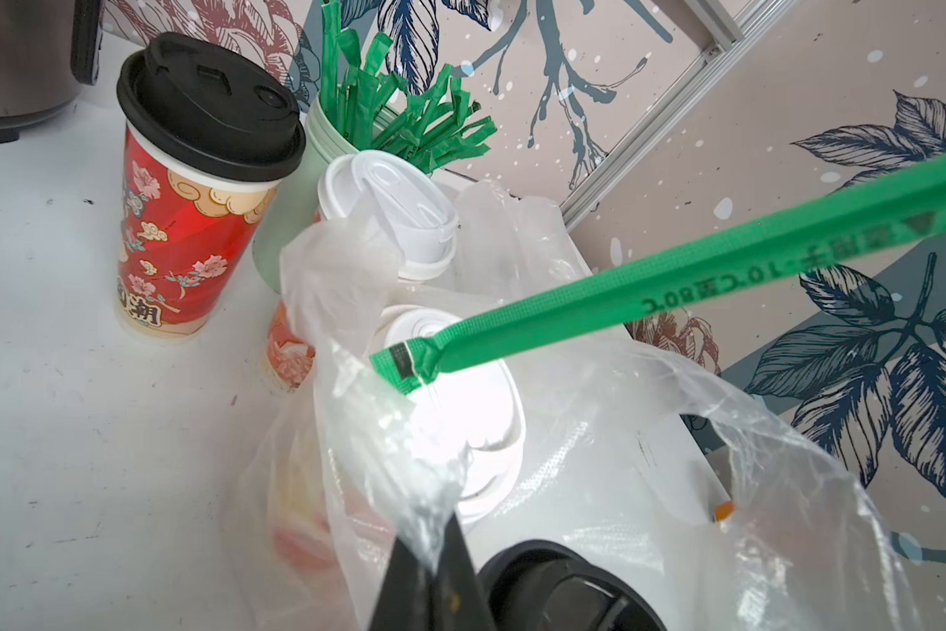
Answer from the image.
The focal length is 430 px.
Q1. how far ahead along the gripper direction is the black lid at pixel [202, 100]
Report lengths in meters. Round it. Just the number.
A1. 0.14

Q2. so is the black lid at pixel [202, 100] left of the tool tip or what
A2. Yes

